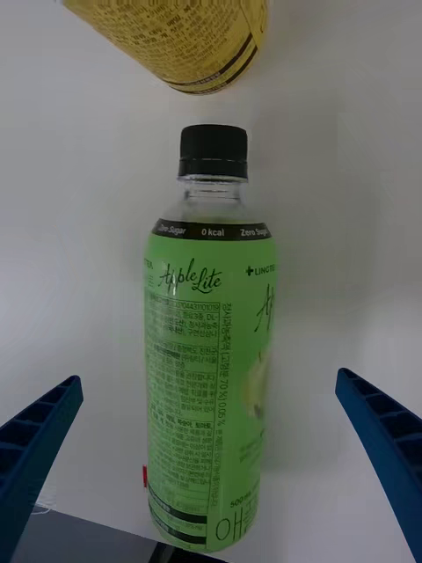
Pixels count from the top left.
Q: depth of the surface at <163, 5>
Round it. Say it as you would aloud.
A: Ten centimetres
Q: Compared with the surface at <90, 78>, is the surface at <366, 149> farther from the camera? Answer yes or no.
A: No
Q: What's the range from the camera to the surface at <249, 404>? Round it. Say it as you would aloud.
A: Sixteen centimetres
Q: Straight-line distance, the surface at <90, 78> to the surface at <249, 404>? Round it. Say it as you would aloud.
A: Twenty centimetres
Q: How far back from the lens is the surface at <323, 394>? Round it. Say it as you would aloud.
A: Twenty centimetres
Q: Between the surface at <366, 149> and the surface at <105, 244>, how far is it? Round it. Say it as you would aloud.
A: Sixteen centimetres
